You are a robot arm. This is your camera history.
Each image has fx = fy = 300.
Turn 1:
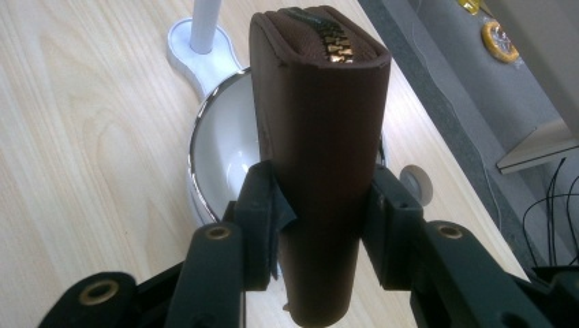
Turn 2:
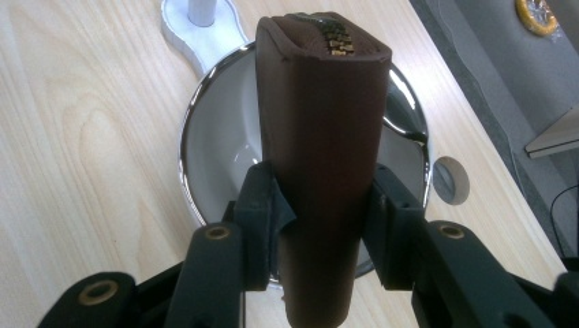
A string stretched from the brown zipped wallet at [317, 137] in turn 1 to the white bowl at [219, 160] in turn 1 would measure 14 cm.
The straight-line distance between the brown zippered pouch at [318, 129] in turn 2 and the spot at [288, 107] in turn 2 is 1 cm.
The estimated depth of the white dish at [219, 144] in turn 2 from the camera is 16 cm.
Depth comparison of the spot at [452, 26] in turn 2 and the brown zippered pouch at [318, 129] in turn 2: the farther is the spot at [452, 26] in turn 2.
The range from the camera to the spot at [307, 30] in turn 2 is 8 cm.
